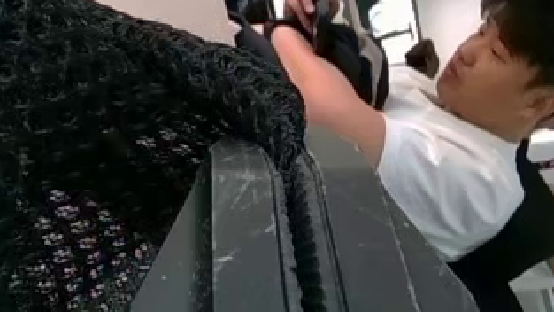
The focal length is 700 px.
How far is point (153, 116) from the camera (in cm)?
10.0
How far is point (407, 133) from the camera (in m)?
0.929
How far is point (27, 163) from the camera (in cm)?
9.5
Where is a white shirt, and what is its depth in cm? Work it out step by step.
Pixel: (446, 171)
Opposite edges: (386, 129), (505, 221)
Span in pixels = √((505 - 386)² + (221 - 129)²) = 150 px
Actual span ≈ 20.8 cm
Depth = focal length · actual span / span in pixels = 700 · 20.8 / 150 = 97.1 cm
